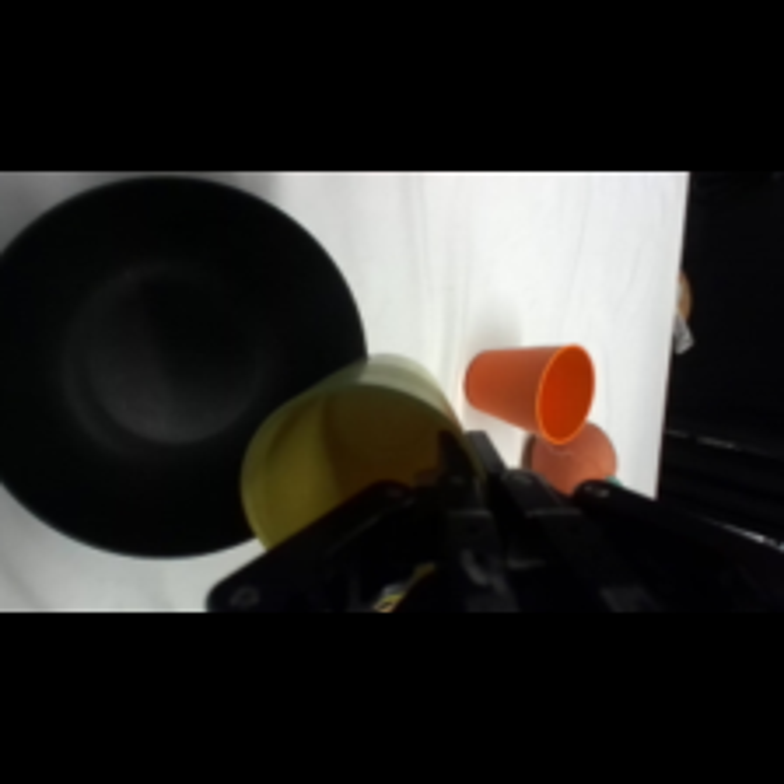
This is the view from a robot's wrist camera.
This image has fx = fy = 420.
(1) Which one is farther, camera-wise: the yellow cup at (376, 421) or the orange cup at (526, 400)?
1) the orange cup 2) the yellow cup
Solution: 1)
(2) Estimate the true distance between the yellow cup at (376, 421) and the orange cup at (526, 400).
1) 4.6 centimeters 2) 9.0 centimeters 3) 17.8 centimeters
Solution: 3)
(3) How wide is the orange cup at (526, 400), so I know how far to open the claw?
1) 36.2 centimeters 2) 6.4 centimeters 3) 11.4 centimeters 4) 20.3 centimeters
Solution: 2)
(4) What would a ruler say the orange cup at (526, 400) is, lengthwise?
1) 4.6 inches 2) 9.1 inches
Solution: 1)
